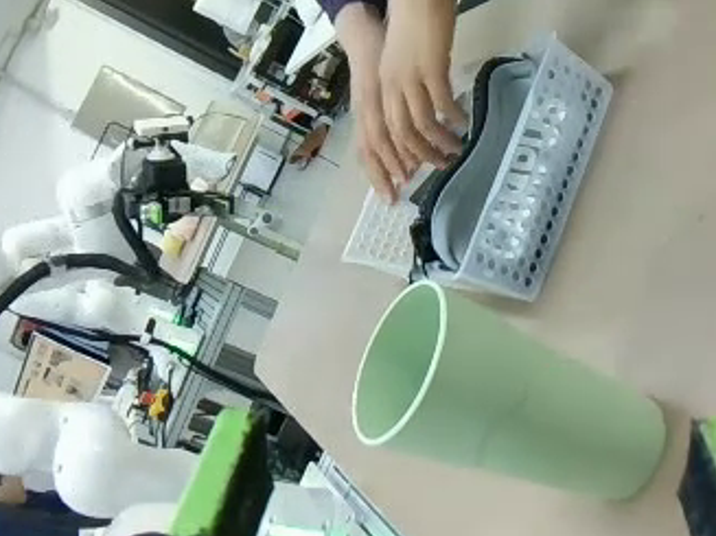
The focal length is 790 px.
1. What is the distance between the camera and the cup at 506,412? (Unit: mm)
That's 371 millimetres.
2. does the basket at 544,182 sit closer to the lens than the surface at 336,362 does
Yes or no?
Yes
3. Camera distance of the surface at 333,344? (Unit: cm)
Roughly 97.8 centimetres.
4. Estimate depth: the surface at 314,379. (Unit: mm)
Looks like 990 millimetres.
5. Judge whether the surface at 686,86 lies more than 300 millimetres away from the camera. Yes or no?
Yes
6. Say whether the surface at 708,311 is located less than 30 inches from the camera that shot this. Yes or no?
Yes
